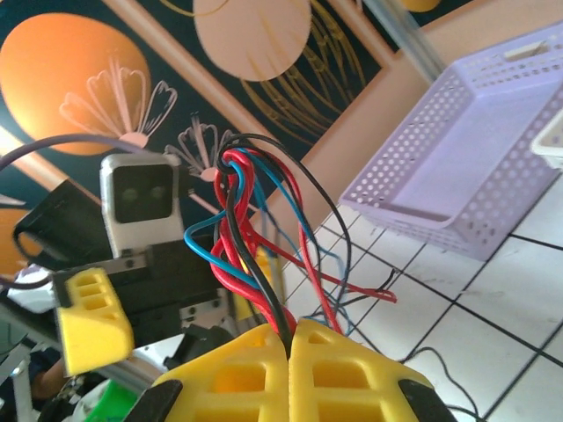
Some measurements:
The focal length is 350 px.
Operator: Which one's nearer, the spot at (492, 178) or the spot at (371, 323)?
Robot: spot at (492, 178)
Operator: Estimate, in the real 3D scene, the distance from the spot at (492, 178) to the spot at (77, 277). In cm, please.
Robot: 37.9
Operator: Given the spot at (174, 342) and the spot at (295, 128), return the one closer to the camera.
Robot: spot at (174, 342)
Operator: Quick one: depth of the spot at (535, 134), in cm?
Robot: 36.1
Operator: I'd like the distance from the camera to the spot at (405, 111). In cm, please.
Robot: 86.5
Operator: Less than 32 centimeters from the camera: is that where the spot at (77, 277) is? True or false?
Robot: true
